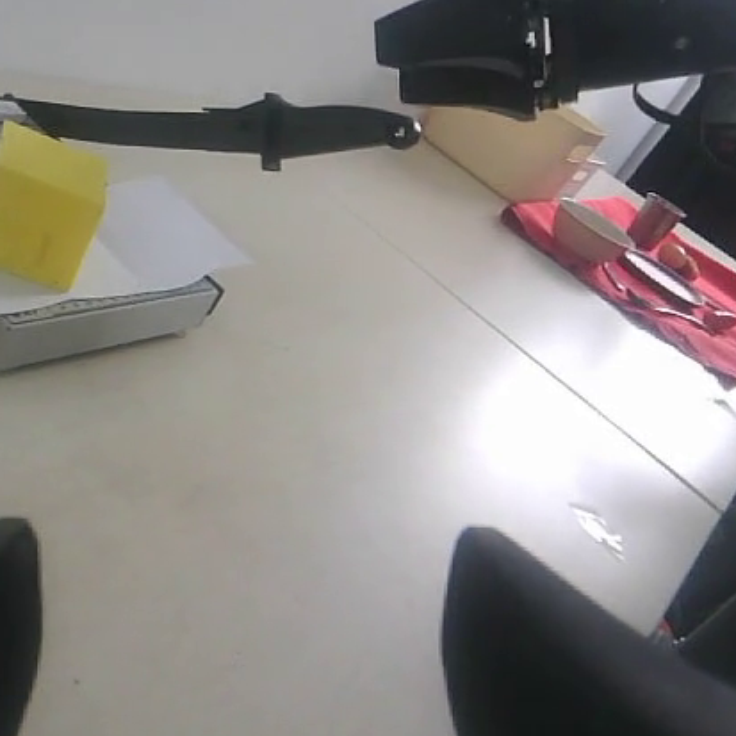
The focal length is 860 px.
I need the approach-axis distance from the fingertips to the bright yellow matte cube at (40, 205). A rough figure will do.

Approximately 36 cm

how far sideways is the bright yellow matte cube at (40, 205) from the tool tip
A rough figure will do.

Left 10 cm

